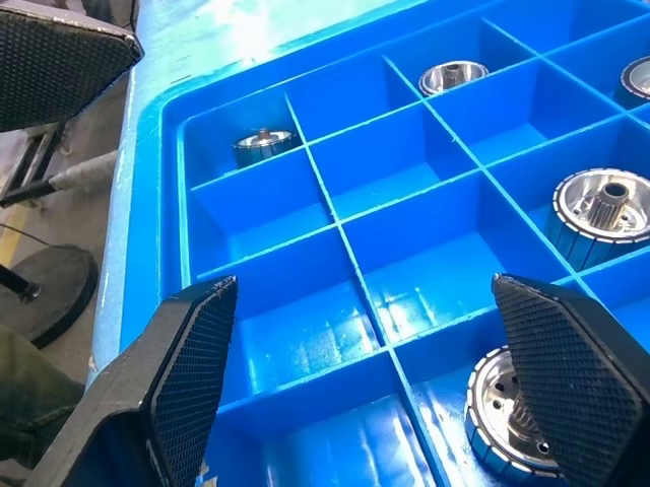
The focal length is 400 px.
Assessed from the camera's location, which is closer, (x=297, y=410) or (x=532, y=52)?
(x=297, y=410)

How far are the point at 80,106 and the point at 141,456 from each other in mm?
82

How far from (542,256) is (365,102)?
0.128 m

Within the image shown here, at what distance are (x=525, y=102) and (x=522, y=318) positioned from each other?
133 mm

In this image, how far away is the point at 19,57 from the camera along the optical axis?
86 mm

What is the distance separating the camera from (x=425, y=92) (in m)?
0.192

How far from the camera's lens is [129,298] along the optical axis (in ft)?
0.403

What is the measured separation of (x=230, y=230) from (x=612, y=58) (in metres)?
0.192

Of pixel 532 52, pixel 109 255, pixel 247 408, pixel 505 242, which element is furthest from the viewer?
pixel 109 255

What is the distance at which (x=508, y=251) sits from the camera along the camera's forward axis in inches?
5.74

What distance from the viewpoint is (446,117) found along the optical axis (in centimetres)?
17.9

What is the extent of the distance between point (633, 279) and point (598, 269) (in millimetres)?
20

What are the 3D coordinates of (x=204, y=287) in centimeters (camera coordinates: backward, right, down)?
(-9.2, -2.7, 1.0)

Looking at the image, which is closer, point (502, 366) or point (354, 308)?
point (502, 366)

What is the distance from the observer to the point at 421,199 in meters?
0.144

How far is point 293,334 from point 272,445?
0.136ft

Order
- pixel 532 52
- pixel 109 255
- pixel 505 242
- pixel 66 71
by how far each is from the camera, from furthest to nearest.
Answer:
pixel 109 255 > pixel 532 52 > pixel 505 242 > pixel 66 71

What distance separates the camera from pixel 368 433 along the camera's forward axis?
12.9cm

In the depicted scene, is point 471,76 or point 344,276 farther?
point 471,76

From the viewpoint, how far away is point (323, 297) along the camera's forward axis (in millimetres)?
165

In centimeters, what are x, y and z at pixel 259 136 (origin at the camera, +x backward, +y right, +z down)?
(-19.8, -3.1, -5.4)

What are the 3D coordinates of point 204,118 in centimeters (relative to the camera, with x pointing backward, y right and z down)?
(-19.7, -5.8, -6.2)

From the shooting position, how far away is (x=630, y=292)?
129mm
